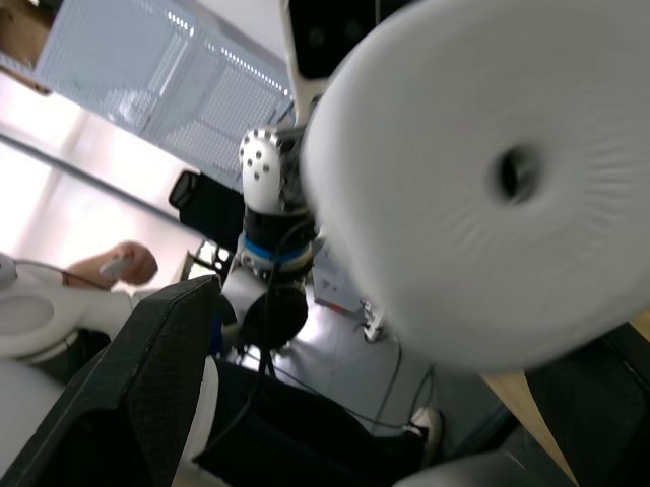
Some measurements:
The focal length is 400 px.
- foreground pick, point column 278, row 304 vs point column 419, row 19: point column 419, row 19
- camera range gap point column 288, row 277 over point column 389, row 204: 11 in
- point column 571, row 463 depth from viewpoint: 3 in
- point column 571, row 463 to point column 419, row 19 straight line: 3 in
